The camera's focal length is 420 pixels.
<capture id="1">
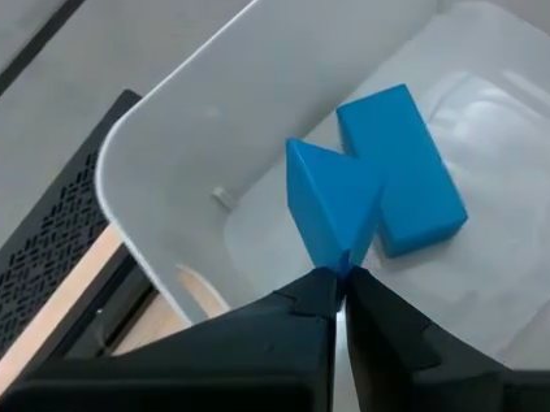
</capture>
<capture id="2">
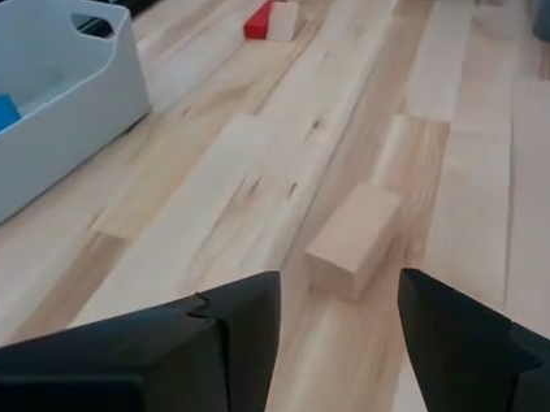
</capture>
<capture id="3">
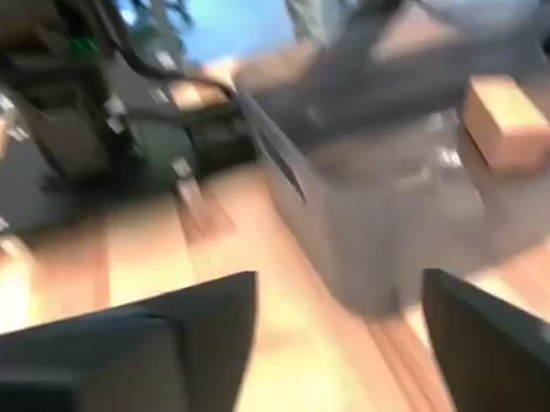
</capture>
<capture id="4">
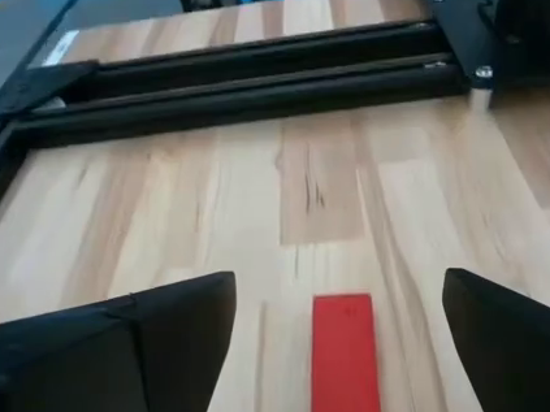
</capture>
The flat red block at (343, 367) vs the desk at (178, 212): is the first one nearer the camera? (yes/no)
yes
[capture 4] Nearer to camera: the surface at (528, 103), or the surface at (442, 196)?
the surface at (442, 196)
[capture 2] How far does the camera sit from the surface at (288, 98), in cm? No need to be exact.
38 centimetres
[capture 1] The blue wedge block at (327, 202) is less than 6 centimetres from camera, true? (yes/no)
no
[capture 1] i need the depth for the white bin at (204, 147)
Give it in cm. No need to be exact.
15 centimetres
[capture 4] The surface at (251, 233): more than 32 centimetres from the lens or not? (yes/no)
no
